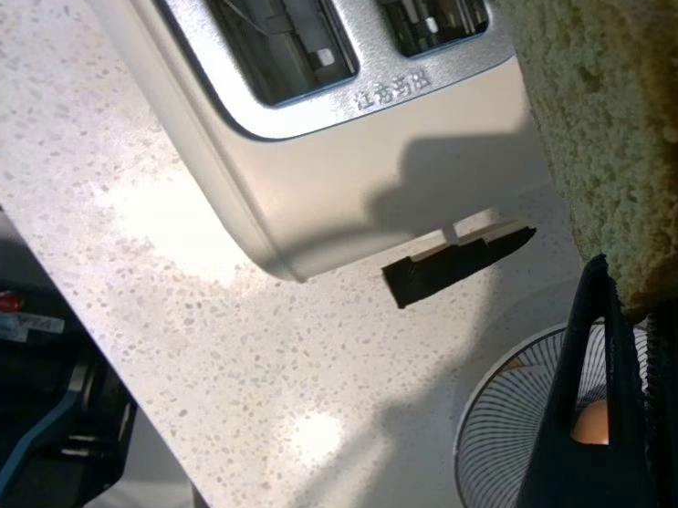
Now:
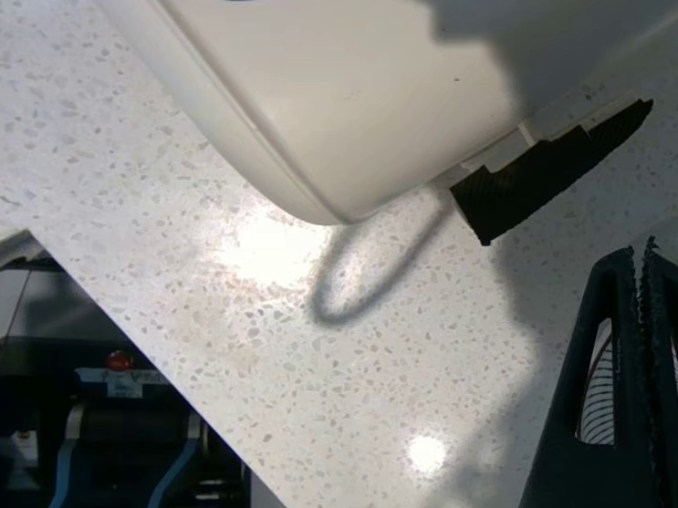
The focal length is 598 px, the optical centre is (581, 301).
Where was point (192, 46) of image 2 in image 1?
[222, 164]
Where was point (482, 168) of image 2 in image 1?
[407, 257]
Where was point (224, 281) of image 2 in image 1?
[172, 275]
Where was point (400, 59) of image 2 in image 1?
[361, 190]
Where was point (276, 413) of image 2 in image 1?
[196, 393]
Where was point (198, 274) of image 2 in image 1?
[149, 266]
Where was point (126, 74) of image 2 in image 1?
[120, 92]
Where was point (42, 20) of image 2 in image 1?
[55, 37]
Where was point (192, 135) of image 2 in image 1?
[169, 150]
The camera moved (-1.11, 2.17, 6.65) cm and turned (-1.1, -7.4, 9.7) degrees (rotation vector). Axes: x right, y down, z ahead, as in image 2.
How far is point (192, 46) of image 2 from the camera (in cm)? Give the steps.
Match in image 1: (222, 164)
Lens distortion: small
Corrected for the turn = (222, 164) rotated by (1.1, 7.4, -9.7) degrees = (301, 214)
Parallax in y = 214 − 46 = 168 px
Pixels from centre = 214 − 301 = -87 px
Depth = (focal length × move down − pixels from centre × move ahead) / parallax = (598 × 2.17 − (-87) × 6.65) / 168 = (1297.66 − (-578.55)) / 168 = 1876.21 / 168 = 11.2 cm
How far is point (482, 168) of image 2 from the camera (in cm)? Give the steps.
Match in image 1: (407, 257)
Lens distortion: small
Corrected for the turn = (407, 257) rotated by (1.1, 7.4, -9.7) degrees = (482, 270)
Parallax in y = 270 − 168 = 102 px
Pixels from centre = 270 − 301 = -31 px
Depth = (focal length × move down − pixels from centre × move ahead) / parallax = (598 × 2.17 − (-31) × 6.65) / 102 = (1297.66 − (-206.15)) / 102 = 1503.81 / 102 = 14.7 cm
